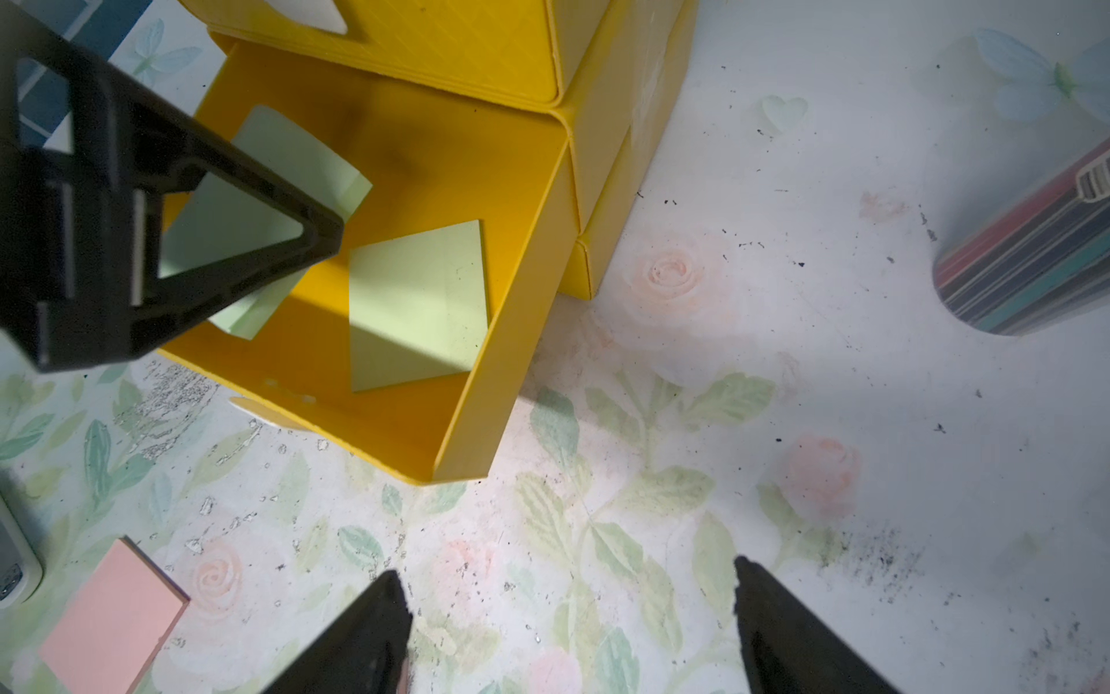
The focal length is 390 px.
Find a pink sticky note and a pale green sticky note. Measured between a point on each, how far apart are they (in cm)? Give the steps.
Pink sticky note: at (106, 639), depth ≈ 26.1 cm
Pale green sticky note: at (418, 278), depth ≈ 20.7 cm
Gap across the image ≈ 31.5 cm
Depth gap = 26.1 - 20.7 = 5.4 cm
Total distance = sqrt(gap across the image^2 + depth gap^2) = sqrt(31.5^2 + 5.4^2) = 32.0 cm
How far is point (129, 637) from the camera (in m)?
0.259
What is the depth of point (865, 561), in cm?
21.7
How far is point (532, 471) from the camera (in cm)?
25.5
